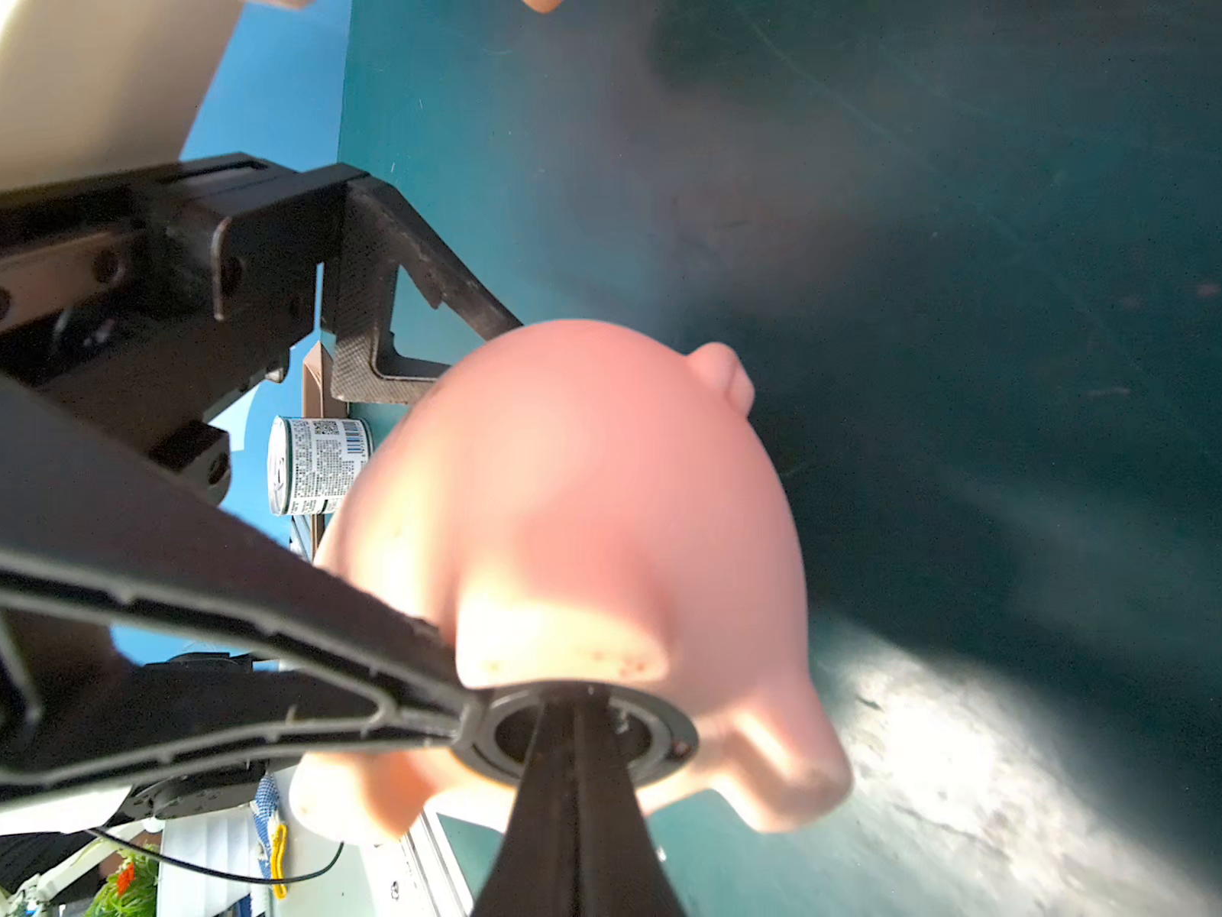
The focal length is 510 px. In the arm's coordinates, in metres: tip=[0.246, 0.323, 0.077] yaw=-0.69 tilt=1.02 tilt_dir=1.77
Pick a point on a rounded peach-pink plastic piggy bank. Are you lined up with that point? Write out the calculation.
Rounded peach-pink plastic piggy bank: at (564, 513)
Where the gripper would land if lowered straight down: (560, 730)
Gap right in the image ≈ 0.016 m
Gap up in the image ≈ 0.038 m
Image right, in the arm's axes = (cos(yaw), sin(yaw)) = (cos(-0.69), sin(-0.69)) = (0.771, -0.637)
Image up, in the arm's axes = (-sin(yaw), cos(yaw)) = (0.637, 0.771)
Move = gap right × image right + gap up × image up = 0.016 × (0.771, -0.637) + 0.038 × (0.637, 0.771) = (0.037, 0.019) m
Target = tip + move = (0.246, 0.323) + (0.037, 0.019) = (0.283, 0.342) m
Length of the move = √(0.037² + 0.019²) = 0.042 m
Lined up (within 0.02 m)? 0.042 ≥ 0.02, so no
